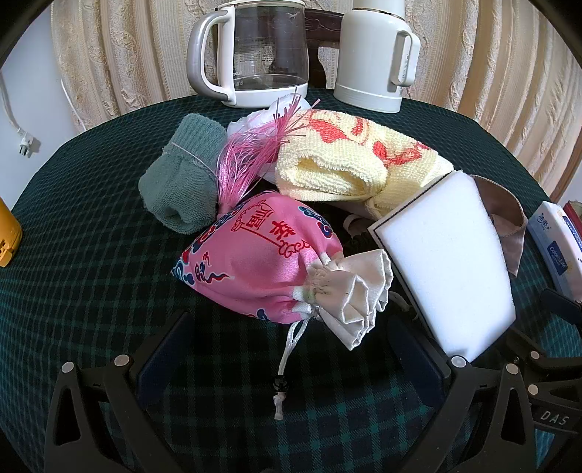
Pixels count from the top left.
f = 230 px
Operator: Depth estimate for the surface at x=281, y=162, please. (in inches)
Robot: approx. 4.4 in
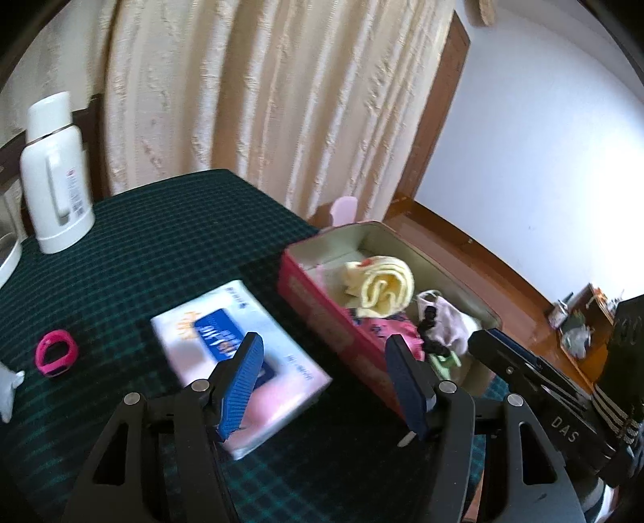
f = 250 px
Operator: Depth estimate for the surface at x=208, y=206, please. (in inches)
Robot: approx. 15.2 in
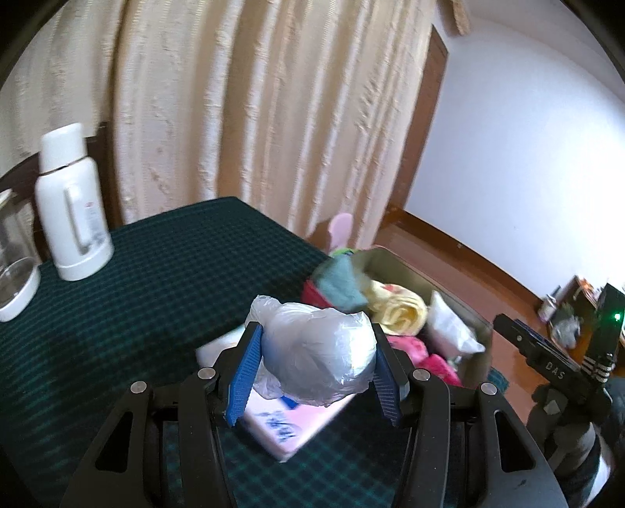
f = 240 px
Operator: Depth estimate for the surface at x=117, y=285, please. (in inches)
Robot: approx. 10.8 in
